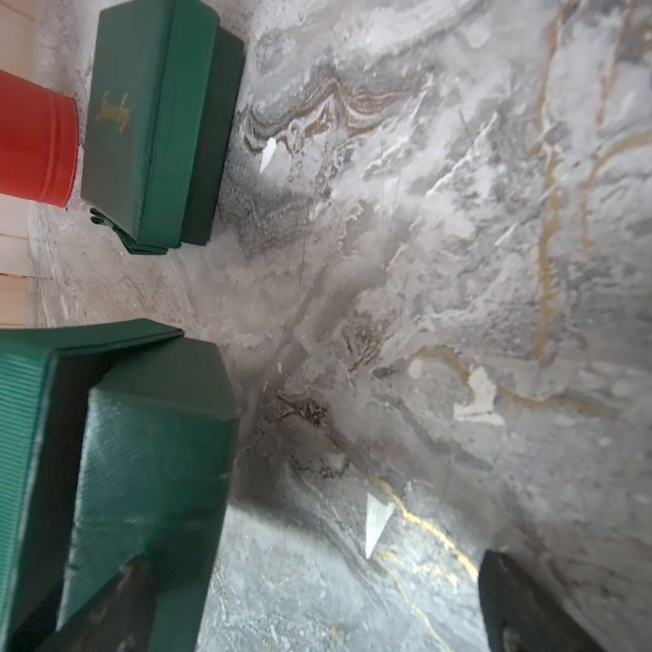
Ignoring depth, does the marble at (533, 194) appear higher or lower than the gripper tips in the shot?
Higher
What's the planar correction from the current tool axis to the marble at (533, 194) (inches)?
Right by 1.9in, up by 3.0in
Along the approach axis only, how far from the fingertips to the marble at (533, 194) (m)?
0.034m
